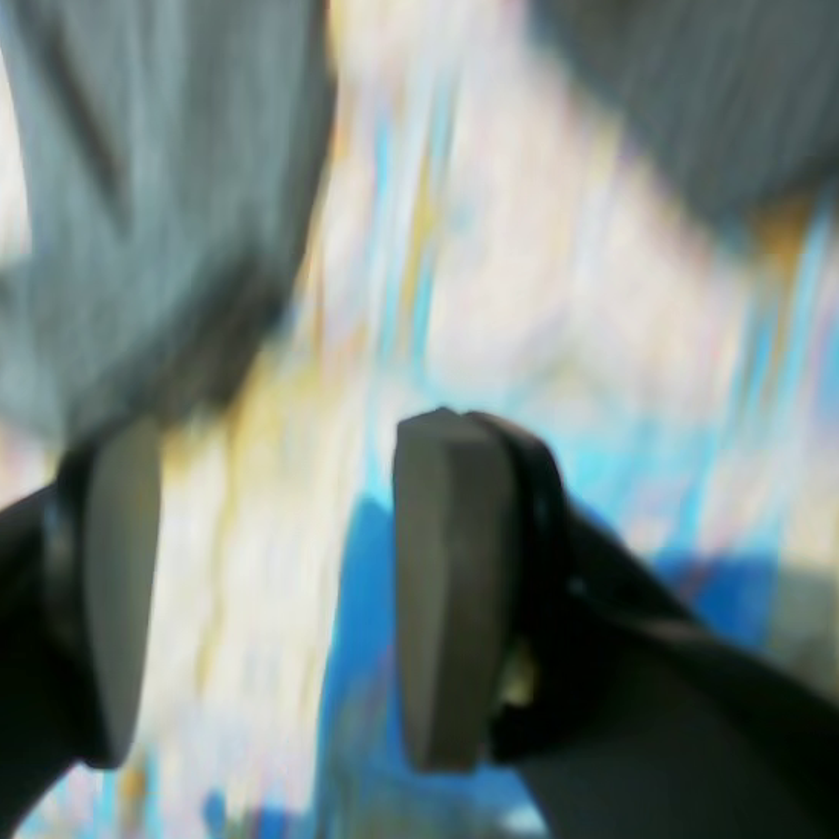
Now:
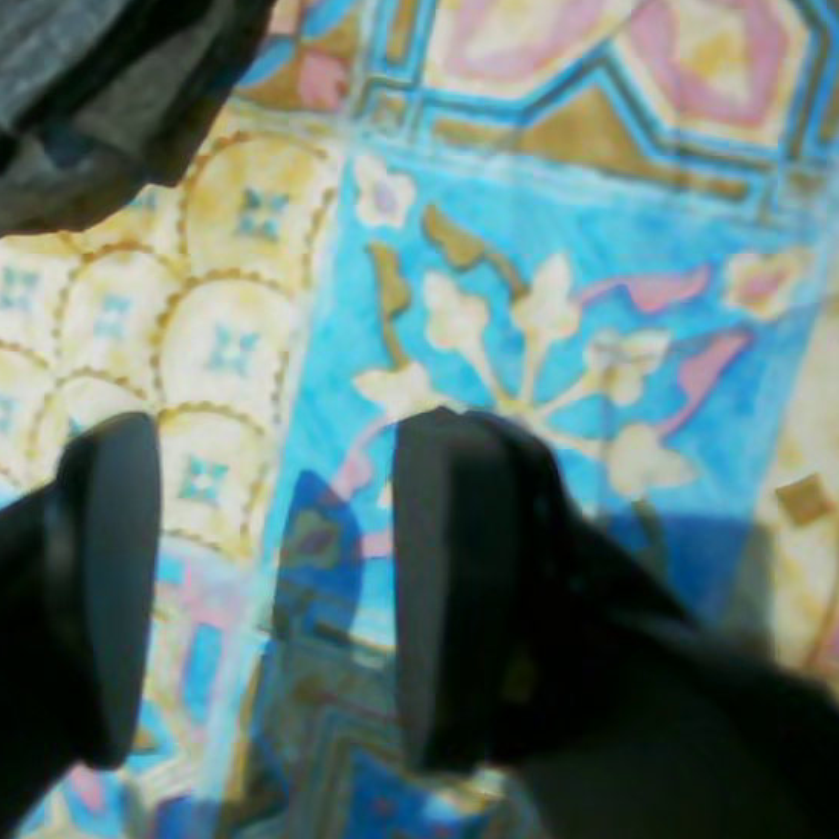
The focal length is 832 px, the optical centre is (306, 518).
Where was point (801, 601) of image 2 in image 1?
hidden
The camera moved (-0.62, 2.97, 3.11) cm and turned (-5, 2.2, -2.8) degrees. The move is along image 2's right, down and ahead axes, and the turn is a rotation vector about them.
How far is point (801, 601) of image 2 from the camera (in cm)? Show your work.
Match in image 1: hidden, so can't triangulate
Depth ≈ 16.7 cm
